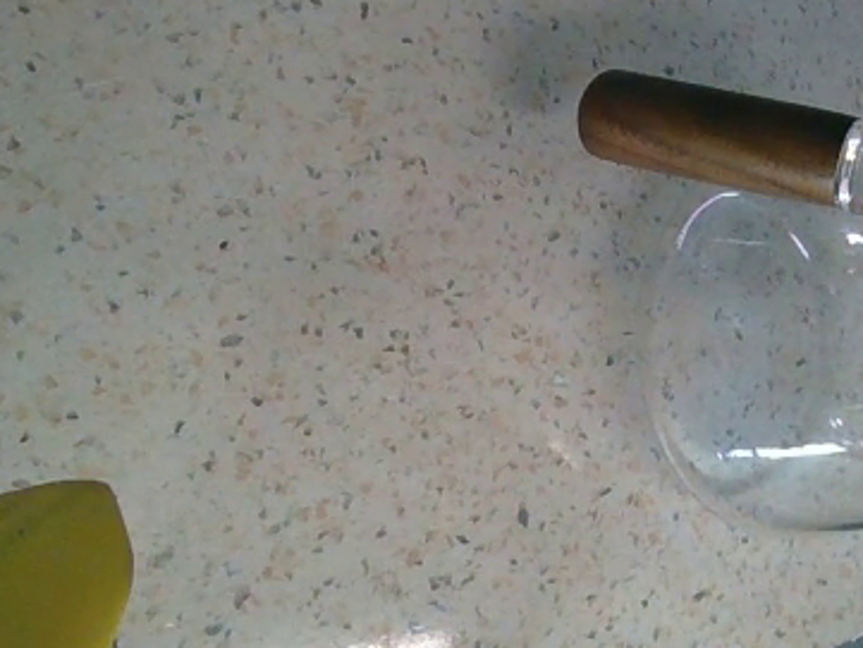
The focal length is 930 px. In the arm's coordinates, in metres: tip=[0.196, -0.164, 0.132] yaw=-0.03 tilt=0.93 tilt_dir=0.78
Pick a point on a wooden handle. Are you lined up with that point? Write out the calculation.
Wooden handle: pixel (641, 120)
Going straight down, the gripper lands at: (168, 435)
Gap right in the image ≈ 0.083 m
Gap up in the image ≈ 0.069 m
Image right, in the arm's axes = (cos(yaw), sin(yaw)) = (cos(-0.03), sin(-0.03)) = (1.000, -0.030)
Image up, in the arm's axes = (-sin(yaw), cos(yaw)) = (0.030, 1.000)
Move = gap right × image right + gap up × image up = 0.083 × (1.000, -0.030) + 0.069 × (0.030, 1.000) = (0.085, 0.067) m
Goal = tip + move = (0.196, -0.164) + (0.085, 0.067) = (0.281, -0.097) m
Distance to move = √(0.085² + 0.067²) = 0.108 m
Lined up (within 0.02 m)? 0.108 ≥ 0.02, so no
